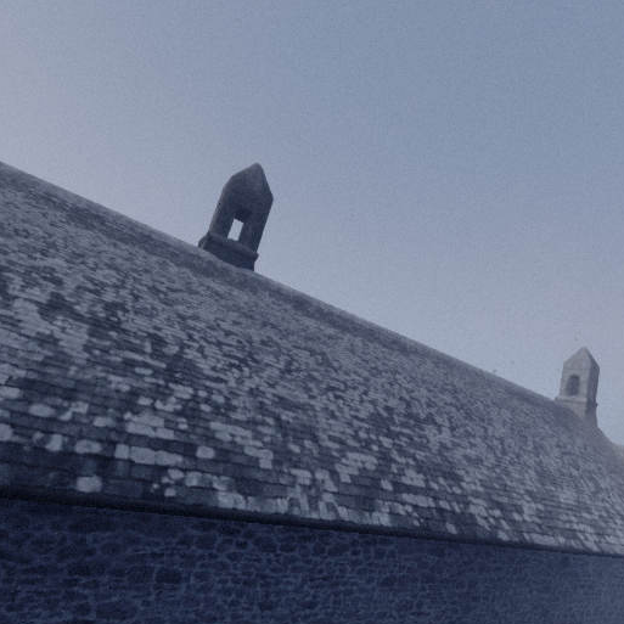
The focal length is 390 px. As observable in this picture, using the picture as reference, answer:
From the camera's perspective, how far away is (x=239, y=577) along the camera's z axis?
264 inches

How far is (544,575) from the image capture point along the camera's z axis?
34.5 ft

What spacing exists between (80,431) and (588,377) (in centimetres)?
2632

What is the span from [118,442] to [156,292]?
16.1 ft

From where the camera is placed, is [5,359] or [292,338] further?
[292,338]

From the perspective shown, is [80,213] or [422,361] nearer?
[80,213]

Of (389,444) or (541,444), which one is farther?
(541,444)

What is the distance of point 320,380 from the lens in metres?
11.4

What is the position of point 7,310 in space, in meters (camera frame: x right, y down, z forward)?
(-5.61, 0.02, 7.69)

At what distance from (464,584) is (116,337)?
10.2m

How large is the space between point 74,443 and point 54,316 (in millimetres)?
3034

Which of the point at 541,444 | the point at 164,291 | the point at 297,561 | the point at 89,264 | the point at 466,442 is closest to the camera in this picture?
the point at 297,561

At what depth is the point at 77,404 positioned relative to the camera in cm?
683

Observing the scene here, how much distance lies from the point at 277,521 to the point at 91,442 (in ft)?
11.3

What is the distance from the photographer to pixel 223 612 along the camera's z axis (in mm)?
6534

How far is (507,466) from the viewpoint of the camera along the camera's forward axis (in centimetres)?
1286

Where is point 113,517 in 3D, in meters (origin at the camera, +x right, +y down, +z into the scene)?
(-3.03, 3.19, 6.01)

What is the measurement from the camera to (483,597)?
30.6 ft

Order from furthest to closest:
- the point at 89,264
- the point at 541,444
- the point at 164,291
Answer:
the point at 541,444 → the point at 164,291 → the point at 89,264

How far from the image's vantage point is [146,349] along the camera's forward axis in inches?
344

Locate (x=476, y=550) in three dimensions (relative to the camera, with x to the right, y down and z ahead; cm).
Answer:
(426, 619, 937)

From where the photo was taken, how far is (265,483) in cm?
742

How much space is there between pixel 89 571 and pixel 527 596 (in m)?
11.2
